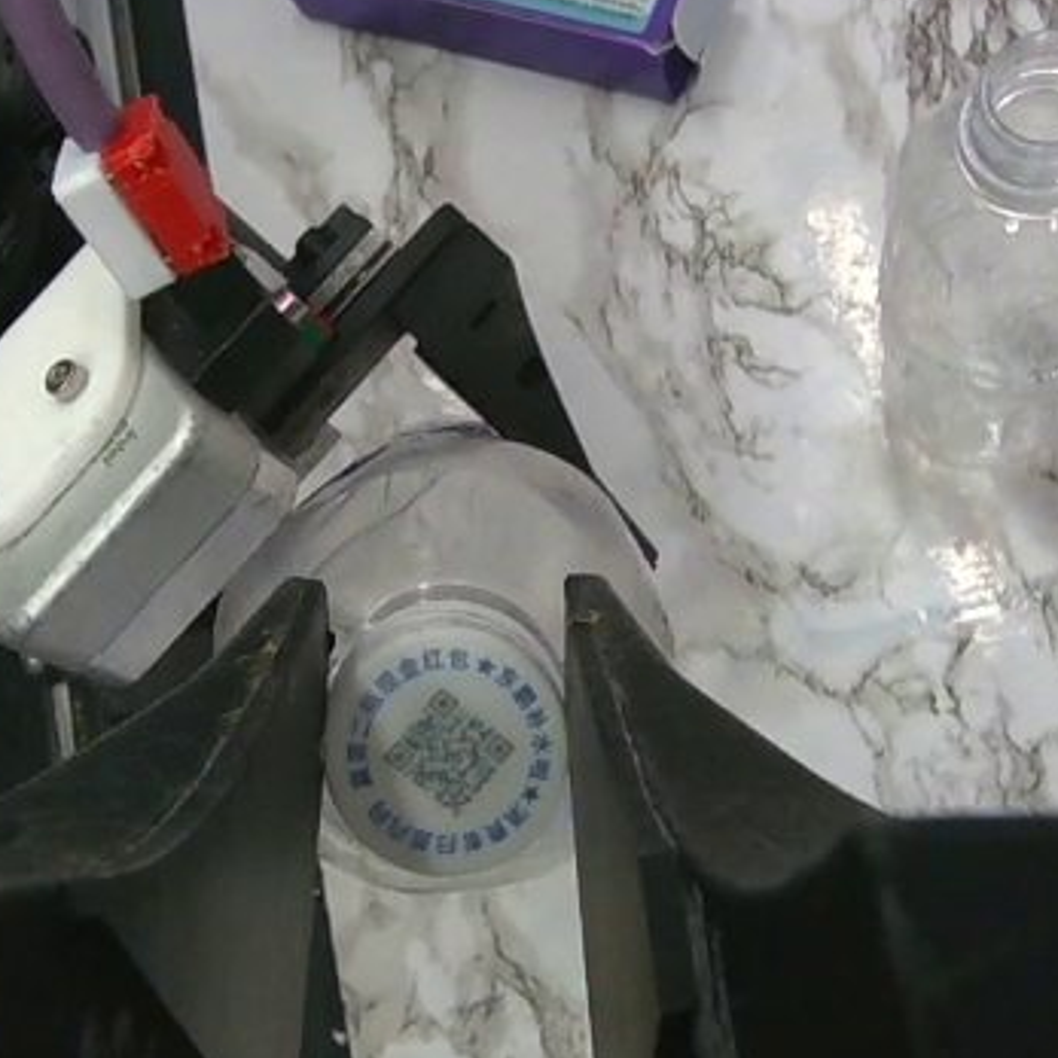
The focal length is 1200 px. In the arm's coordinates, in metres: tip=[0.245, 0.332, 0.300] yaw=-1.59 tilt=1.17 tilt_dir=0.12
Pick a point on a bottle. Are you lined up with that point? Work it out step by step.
Bottle: at (1029, 196)
Where the gripper would land, going straight down: (450, 603)
Gap right in the image ≈ 0.085 m
Gap up in the image ≈ 0.087 m
Image right, in the arm's axes = (cos(yaw), sin(yaw)) = (cos(-1.59), sin(-1.59)) = (-0.019, -1.000)
Image up, in the arm's axes = (-sin(yaw), cos(yaw)) = (1.000, -0.019)
Move = gap right × image right + gap up × image up = 0.085 × (-0.019, -1.000) + 0.087 × (1.000, -0.019) = (0.085, -0.087) m
New position = tip + move = (0.245, 0.332) + (0.085, -0.087) = (0.330, 0.245) m
Length of the move = √(0.085² + (-0.087)²) = 0.122 m
Lined up (within 0.02 m)? 0.122 ≥ 0.02, so no
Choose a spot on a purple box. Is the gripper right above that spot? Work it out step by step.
Purple box: at (608, 4)
Where the gripper would land, going straight down: (450, 603)
Gap right in the image ≈ -0.026 m (as if seen from straight overhead; perspective puts the point's pixel right of the landing spot)
Gap up in the image ≈ 0.260 m
Image right, in the arm's axes = (cos(yaw), sin(yaw)) = (cos(-1.59), sin(-1.59)) = (-0.019, -1.000)
Image up, in the arm's axes = (-sin(yaw), cos(yaw)) = (1.000, -0.019)
Move = gap right × image right + gap up × image up = -0.026 × (-0.019, -1.000) + 0.260 × (1.000, -0.019) = (0.260, 0.021) m
New position = tip + move = (0.245, 0.332) + (0.260, 0.021) = (0.505, 0.353) m
Length of the move = √(0.260² + 0.021²) = 0.261 m
Lined up (within 0.02 m)? 0.261 ≥ 0.02, so no
